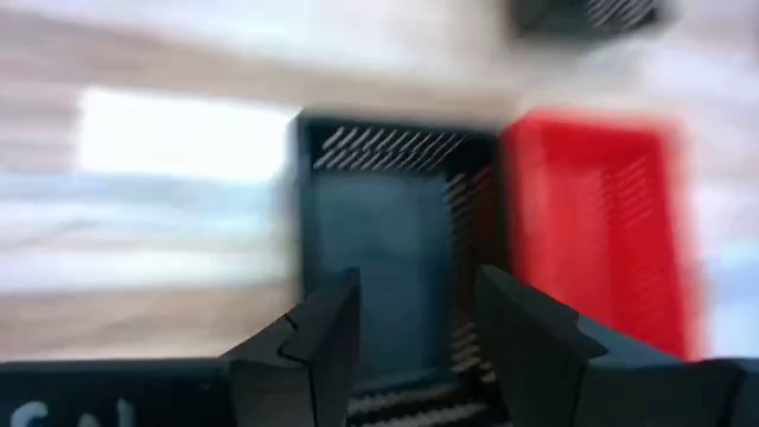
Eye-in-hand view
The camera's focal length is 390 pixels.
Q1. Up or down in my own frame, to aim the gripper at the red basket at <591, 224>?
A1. Down.

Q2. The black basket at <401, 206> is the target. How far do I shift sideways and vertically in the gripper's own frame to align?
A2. 0.001 m to the right and 0.021 m down.

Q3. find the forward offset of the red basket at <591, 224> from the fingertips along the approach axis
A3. 0.163 m.

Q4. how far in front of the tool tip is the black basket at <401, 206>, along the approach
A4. 0.134 m.

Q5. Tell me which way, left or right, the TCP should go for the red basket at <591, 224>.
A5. Right.

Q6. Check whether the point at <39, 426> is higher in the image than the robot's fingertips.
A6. No.

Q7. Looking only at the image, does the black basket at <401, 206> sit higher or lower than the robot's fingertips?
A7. Higher.

